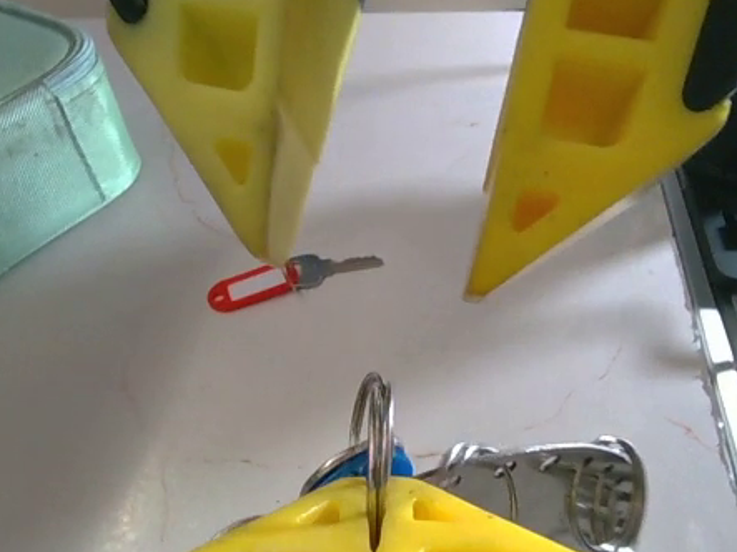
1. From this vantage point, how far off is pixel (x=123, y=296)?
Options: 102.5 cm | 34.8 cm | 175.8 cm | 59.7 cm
34.8 cm
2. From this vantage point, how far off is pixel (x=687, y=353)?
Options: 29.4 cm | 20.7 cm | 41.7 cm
29.4 cm
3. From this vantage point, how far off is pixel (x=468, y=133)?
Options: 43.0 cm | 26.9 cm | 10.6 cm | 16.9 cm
43.0 cm
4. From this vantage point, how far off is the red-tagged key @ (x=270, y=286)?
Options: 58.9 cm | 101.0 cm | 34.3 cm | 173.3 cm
34.3 cm
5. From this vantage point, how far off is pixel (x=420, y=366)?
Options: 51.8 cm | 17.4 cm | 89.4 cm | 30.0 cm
30.0 cm
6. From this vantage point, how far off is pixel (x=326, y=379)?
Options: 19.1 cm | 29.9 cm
29.9 cm
